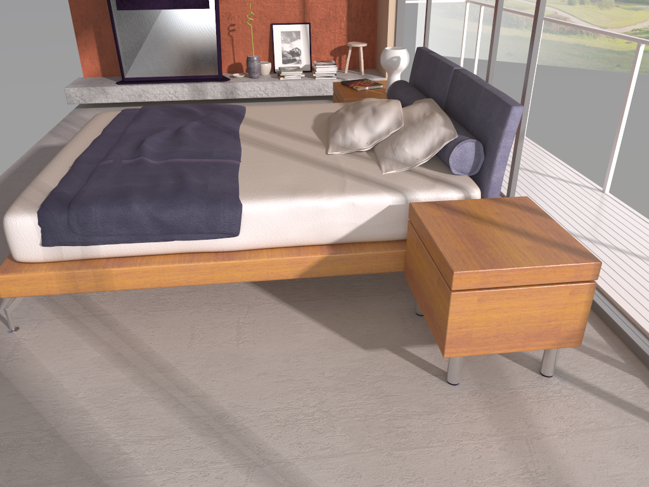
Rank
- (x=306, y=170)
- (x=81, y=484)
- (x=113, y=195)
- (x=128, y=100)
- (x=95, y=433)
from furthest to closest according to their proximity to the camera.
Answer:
(x=128, y=100), (x=306, y=170), (x=113, y=195), (x=95, y=433), (x=81, y=484)

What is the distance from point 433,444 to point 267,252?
1.15 meters

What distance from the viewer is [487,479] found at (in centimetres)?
189

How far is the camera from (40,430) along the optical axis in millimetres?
2096

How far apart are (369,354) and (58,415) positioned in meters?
1.27

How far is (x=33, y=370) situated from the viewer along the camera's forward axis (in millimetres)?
2400

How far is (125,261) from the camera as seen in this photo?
260 cm

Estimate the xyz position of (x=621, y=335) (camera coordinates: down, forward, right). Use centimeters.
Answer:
(41, 254, 134)

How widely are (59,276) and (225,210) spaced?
811 millimetres

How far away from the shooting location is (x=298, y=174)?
112 inches

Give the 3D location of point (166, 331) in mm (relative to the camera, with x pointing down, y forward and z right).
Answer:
(412, 2637, -742)

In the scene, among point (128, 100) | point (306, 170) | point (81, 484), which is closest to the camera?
point (81, 484)

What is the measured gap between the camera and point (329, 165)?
2979mm

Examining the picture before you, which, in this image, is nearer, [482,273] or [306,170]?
[482,273]

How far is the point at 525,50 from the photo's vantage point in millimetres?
21318

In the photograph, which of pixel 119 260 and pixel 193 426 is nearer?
pixel 193 426

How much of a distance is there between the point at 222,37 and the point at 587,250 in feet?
18.2

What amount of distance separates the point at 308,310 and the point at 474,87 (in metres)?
1.47

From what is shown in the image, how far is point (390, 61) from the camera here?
14.0ft

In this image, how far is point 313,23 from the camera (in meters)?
6.63

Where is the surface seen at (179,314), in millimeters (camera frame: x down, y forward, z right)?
(350, 2756, -710)

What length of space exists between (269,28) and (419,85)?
332 centimetres

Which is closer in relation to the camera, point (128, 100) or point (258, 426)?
point (258, 426)
